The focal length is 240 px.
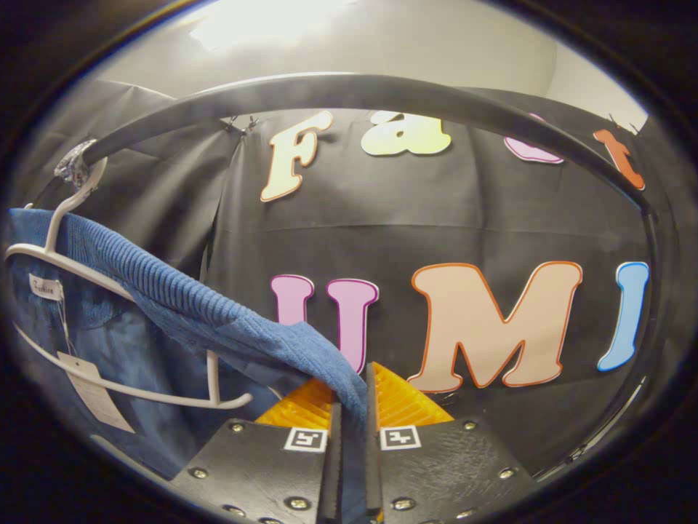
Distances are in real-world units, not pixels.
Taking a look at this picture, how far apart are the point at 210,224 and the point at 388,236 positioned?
0.654 metres

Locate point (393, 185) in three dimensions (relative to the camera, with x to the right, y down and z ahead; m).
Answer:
(0.100, -0.196, 0.493)

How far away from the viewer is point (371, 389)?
0.097 m

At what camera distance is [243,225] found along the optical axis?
2.244ft

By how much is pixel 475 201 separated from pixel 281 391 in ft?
1.566

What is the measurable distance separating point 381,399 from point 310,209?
54.1cm

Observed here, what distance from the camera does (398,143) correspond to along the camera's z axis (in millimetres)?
526

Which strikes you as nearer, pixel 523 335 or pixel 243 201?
pixel 523 335

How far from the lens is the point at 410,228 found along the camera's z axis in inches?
17.16

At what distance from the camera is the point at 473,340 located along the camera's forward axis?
346 mm

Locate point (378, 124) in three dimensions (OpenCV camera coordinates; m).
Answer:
(0.084, -0.462, 0.573)

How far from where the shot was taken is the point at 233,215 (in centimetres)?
72.6

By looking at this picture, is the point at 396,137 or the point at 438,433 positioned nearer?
the point at 438,433

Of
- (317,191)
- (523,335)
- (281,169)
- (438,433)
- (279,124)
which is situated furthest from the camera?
(279,124)

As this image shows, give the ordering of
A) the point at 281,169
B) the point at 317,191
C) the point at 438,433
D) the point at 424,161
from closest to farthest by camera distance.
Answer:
the point at 438,433, the point at 424,161, the point at 317,191, the point at 281,169

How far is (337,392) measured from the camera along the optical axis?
0.321 feet

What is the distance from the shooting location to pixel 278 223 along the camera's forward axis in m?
0.608

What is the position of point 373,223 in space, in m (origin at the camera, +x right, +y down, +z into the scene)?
(0.051, -0.091, 0.480)

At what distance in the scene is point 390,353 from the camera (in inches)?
16.10

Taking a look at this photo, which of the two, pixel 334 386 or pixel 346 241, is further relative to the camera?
pixel 346 241

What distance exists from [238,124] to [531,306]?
4.606 ft

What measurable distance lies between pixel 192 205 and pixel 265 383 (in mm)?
801

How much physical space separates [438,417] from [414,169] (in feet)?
1.751
